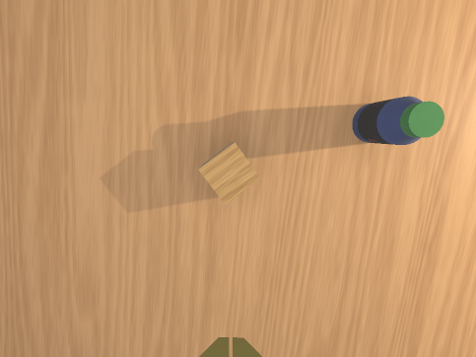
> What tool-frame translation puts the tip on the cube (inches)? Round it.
left 0; up 1; forward 9
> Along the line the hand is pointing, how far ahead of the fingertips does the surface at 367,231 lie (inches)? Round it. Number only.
11
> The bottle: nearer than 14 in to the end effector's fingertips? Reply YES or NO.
YES.
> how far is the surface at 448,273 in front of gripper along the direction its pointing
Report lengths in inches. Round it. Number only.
11
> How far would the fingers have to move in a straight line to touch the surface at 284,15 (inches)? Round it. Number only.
14
